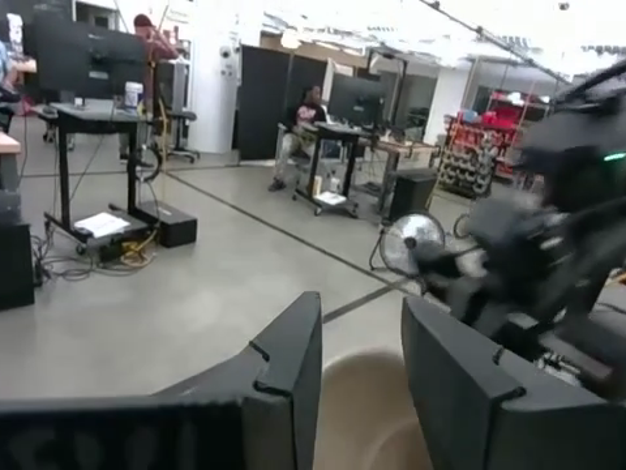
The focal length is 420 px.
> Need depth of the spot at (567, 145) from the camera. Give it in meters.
It's about 0.283 m away.
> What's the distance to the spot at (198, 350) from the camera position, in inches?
I'd say 87.2 in.
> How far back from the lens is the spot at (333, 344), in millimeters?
Depth: 2427 mm.
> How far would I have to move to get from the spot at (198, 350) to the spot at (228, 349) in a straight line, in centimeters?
Around 15.4 cm.
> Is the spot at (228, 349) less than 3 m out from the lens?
yes
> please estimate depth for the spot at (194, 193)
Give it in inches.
Looks like 183.5 in.
